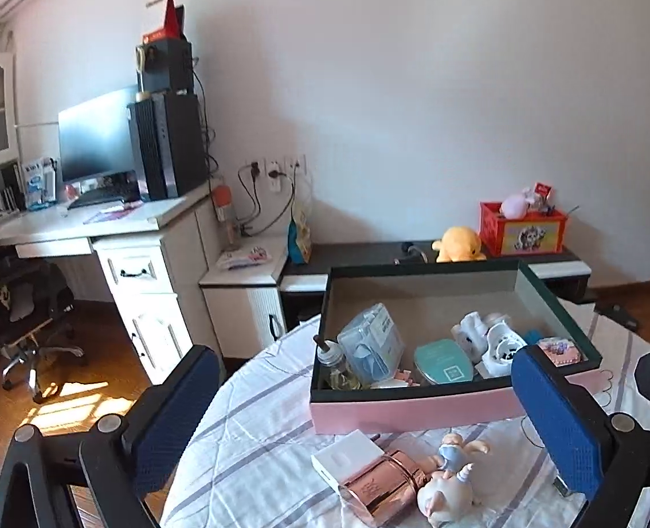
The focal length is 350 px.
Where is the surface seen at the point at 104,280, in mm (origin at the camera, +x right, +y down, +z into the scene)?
(-1333, 111, 1822)

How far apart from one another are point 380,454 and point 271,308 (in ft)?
3.310

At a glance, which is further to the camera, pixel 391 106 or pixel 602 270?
pixel 602 270

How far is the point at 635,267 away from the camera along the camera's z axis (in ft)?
4.679

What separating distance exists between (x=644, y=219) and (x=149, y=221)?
7.446 feet

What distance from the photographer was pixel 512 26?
1.060 m

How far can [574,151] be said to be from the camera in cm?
123.8

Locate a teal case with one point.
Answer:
[441, 360]

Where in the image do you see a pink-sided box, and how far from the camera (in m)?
(410, 410), 0.283 m

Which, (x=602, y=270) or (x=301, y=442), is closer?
(x=301, y=442)

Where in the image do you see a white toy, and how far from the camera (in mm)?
(473, 335), 345 mm

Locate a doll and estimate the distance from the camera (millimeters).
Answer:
(451, 456), 230 millimeters

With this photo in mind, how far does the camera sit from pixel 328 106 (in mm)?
1296

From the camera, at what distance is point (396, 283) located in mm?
489

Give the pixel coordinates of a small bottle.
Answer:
[330, 367]

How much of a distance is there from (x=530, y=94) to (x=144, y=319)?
5.752 feet

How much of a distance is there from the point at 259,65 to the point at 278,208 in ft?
2.003

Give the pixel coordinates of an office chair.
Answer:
(15,304)

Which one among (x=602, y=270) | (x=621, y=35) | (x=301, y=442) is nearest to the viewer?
(x=301, y=442)

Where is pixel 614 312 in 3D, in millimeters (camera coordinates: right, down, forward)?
(1493, 279, 1376)

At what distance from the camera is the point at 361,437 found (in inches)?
10.88

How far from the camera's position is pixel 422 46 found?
115.6cm

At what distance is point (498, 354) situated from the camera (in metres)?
0.321
